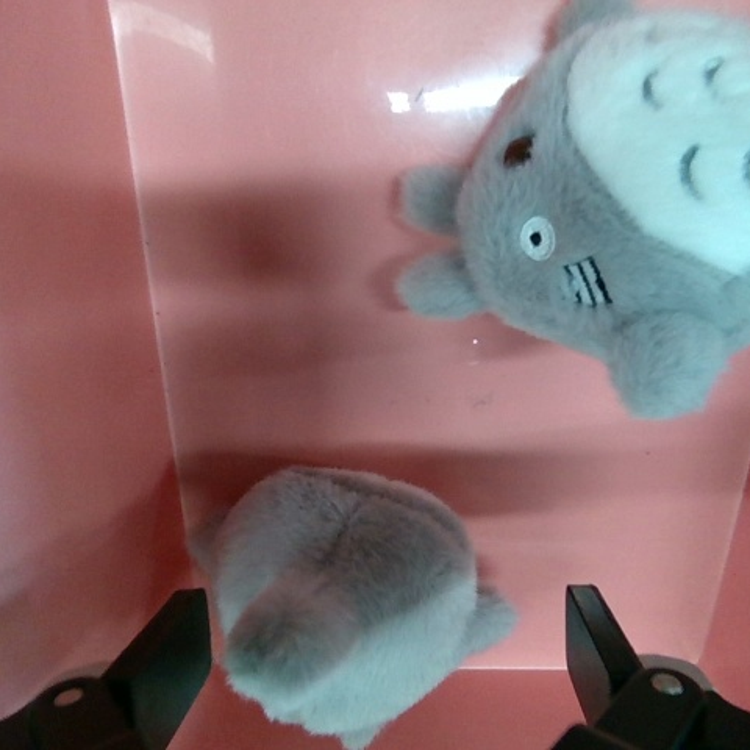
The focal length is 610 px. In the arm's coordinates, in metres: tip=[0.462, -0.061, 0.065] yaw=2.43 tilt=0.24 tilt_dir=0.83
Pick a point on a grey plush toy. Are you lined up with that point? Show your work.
Grey plush toy: at (650, 210)
Spot straight below the gripper: (388, 584)
Gap right in the image ~ 0.056 m
Gap up in the image ~ 0.101 m
Image right, in the arm's axes = (cos(yaw), sin(yaw)) = (cos(2.43), sin(2.43)) = (-0.757, 0.653)
Image up, in the arm's axes = (-sin(yaw), cos(yaw)) = (-0.653, -0.757)
Move = gap right * image right + gap up * image up = 0.056 * (-0.757, 0.653) + 0.101 * (-0.653, -0.757) = (-0.108, -0.040) m
Goal = tip + move = (0.462, -0.061) + (-0.108, -0.040) = (0.354, -0.101) m
Length of the move = sqrt((-0.108)**2 + (-0.040)**2) = 0.115 m
Lined up (within 0.02 m)? 0.115 >= 0.02, so no
